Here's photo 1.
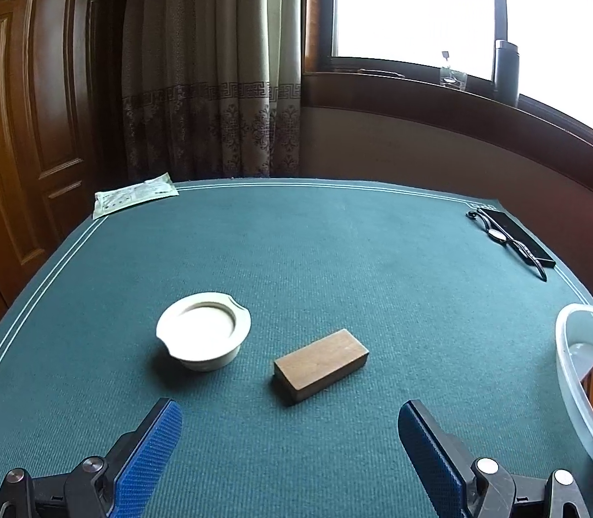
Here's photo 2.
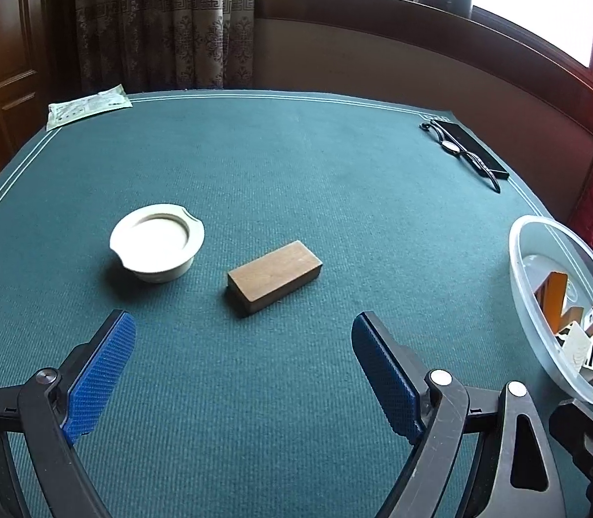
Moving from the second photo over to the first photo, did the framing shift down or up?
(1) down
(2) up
2
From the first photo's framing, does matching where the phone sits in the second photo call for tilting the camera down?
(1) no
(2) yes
2
